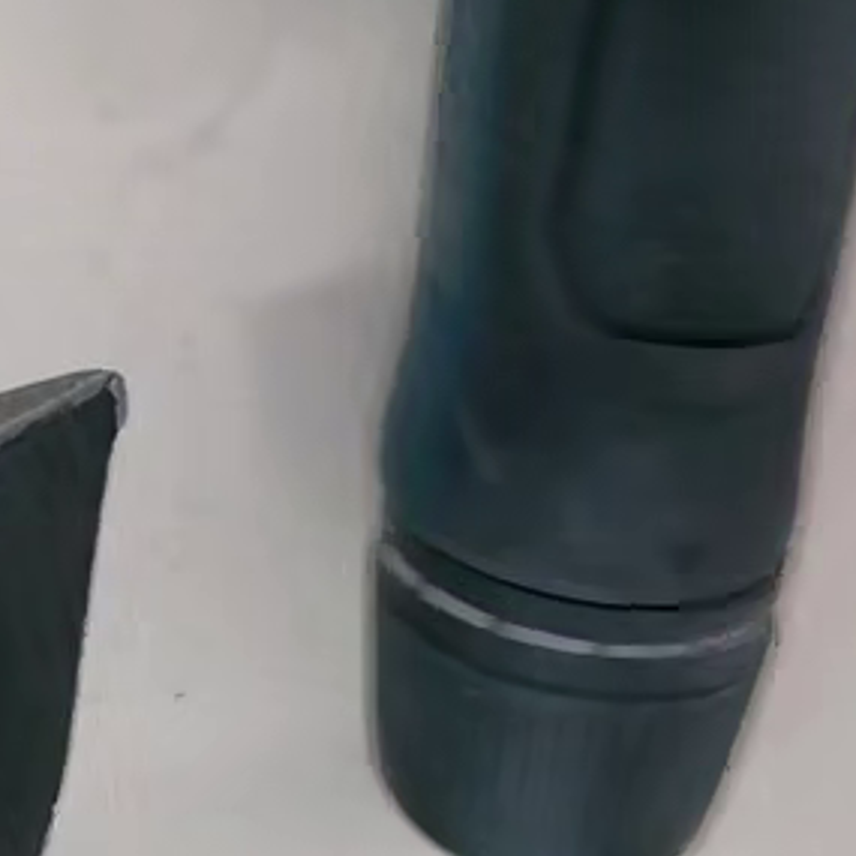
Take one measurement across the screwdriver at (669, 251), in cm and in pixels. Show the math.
Physical span ≈ 3.3 cm
Edge pixels: (426, 200), (829, 285)
Apparent span = √((829 - 426)² + (285 - 200)²) = 412 px
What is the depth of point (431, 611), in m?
0.100
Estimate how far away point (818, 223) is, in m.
0.092
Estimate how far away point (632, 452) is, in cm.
9.3
